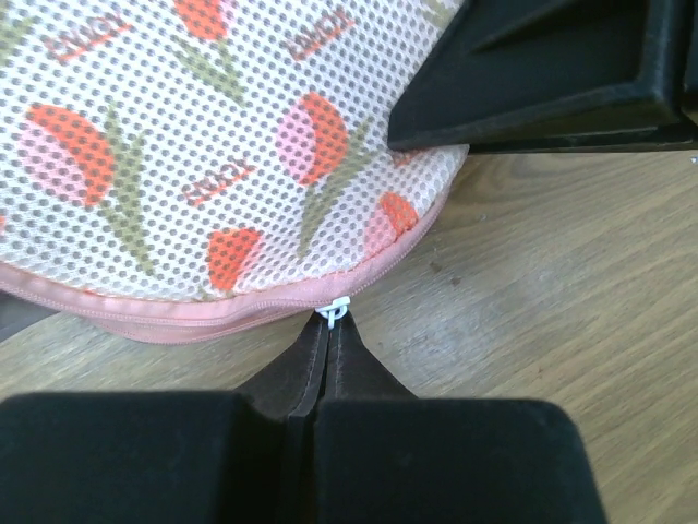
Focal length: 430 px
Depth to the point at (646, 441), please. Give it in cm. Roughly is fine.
roughly 19 centimeters
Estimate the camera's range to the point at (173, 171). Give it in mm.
roughly 126 millimeters
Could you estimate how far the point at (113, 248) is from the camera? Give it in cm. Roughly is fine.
roughly 12 centimeters
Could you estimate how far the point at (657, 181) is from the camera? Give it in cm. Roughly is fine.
roughly 19 centimeters
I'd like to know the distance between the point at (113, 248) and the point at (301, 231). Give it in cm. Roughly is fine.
roughly 5 centimeters
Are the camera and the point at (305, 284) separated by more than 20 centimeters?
no
